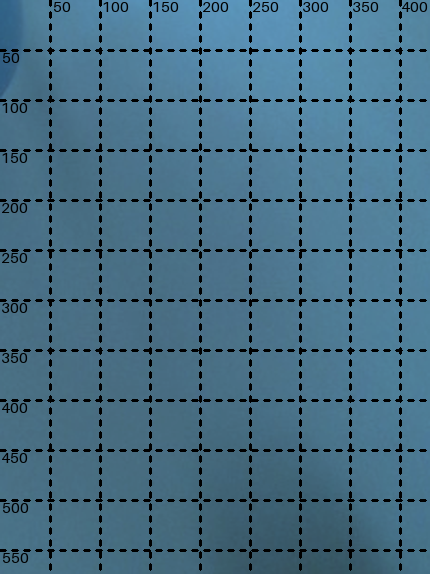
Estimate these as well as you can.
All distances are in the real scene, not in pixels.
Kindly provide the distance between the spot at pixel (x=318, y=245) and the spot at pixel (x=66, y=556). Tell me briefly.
It comes to 0.223 metres.

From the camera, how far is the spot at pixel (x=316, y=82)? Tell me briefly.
Roughly 0.475 metres.

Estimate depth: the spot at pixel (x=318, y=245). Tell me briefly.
About 0.422 metres.

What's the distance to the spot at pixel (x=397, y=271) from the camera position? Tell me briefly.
0.392 metres from the camera.

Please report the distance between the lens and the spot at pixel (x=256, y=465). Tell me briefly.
It's 0.385 metres away.

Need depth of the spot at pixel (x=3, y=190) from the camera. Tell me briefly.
Roughly 0.600 metres from the viewpoint.

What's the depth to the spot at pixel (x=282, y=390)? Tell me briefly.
Around 0.396 metres.

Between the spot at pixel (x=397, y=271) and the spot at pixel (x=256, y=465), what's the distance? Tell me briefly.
Just about 0.122 metres.

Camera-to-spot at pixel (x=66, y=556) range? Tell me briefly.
Estimated at 0.418 metres.

